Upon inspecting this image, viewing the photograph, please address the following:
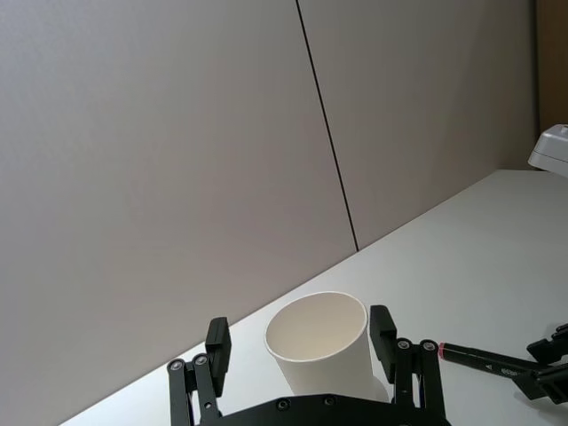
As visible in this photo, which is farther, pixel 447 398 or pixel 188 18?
pixel 188 18

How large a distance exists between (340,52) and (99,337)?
0.525m

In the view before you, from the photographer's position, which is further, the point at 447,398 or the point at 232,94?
the point at 232,94

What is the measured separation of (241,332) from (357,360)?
276 millimetres

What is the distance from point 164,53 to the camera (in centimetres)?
42.2

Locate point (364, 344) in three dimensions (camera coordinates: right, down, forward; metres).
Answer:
(0.060, 0.104, 0.264)

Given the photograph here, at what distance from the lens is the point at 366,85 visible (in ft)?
1.883

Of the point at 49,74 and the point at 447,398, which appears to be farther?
the point at 49,74

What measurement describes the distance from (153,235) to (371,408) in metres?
0.388

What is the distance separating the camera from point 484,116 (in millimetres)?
727

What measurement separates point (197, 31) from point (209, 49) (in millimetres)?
24

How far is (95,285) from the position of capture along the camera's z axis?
42.6 cm

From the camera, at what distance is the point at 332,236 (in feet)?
1.954

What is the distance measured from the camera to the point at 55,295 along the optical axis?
40.6 centimetres

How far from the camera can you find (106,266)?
42.9cm

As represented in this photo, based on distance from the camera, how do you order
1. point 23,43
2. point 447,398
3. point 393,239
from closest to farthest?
point 447,398 < point 23,43 < point 393,239

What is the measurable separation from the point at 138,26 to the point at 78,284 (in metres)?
0.313

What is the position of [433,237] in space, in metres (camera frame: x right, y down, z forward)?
(0.254, 0.050, 0.599)

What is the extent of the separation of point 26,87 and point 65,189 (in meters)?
0.112

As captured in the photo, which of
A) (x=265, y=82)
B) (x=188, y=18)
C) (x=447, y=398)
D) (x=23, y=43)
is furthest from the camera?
(x=265, y=82)

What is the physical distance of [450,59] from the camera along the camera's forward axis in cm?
64.9

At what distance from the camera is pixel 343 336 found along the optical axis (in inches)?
12.74

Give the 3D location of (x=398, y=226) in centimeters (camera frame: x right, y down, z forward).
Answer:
(21.5, 3.6, 66.9)
